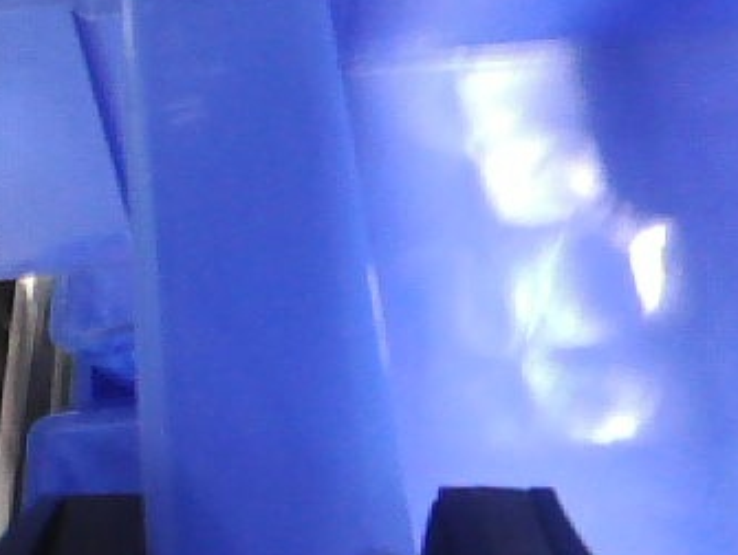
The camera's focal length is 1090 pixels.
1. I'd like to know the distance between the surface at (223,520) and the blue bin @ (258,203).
approximately 42 mm
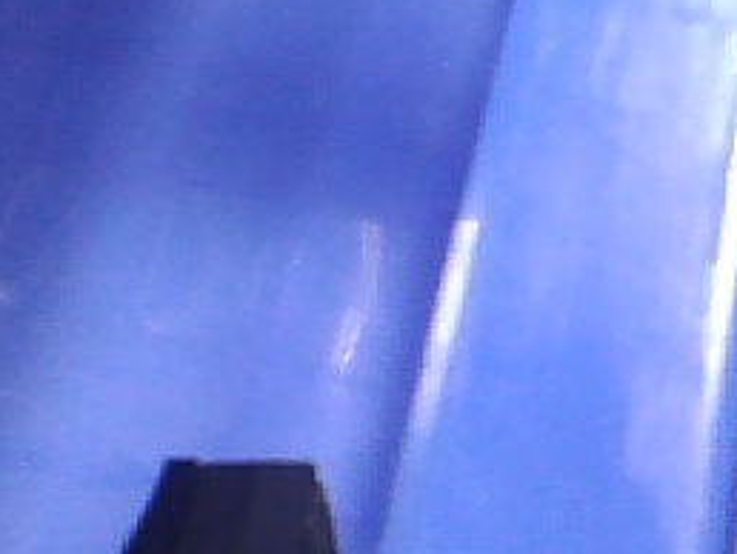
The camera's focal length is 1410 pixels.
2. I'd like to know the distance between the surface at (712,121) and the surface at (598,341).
approximately 22 mm
